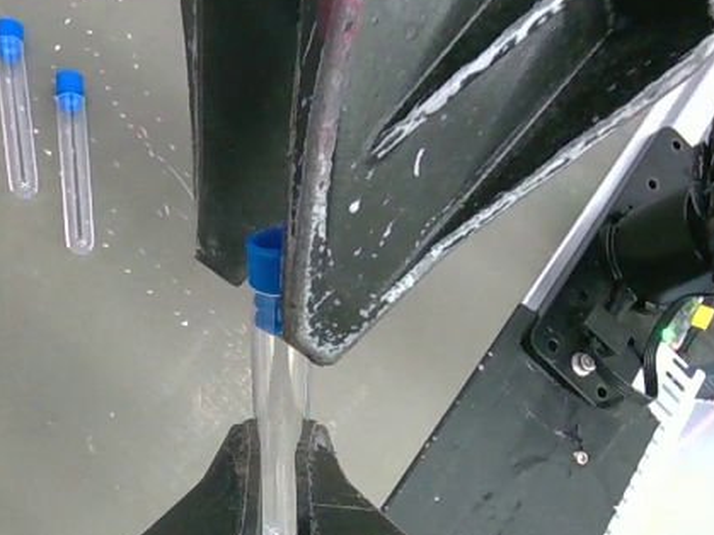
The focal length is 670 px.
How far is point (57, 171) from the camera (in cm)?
31.2
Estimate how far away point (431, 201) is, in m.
0.106
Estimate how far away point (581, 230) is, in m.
0.404
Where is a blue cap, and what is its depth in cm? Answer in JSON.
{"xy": [263, 244], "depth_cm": 12.6}
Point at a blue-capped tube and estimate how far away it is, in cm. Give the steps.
Pixel: (74, 159)
Opposite edges: (69, 70), (79, 252)
Span in pixels = √((79 − 69)² + (252 − 70)²) = 182 px
True span ≈ 8.6 cm
Distance = focal length × true span ÷ span in pixels = 670 × 8.6 ÷ 182 = 31.7 cm
